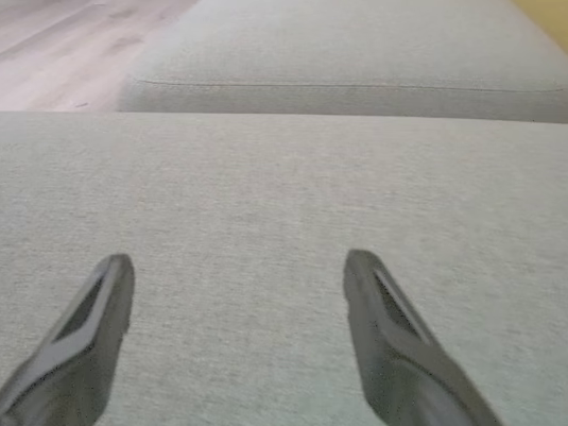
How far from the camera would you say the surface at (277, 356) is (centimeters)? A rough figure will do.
approximately 19 cm

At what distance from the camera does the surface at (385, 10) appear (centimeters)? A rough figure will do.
approximately 74 cm

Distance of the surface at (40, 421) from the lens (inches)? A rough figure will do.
approximately 3 in

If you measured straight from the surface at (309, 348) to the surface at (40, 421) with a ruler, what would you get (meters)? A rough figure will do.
approximately 0.13 m

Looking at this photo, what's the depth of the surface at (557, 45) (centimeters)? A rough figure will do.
approximately 69 cm

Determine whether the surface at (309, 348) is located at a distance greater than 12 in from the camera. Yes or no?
no

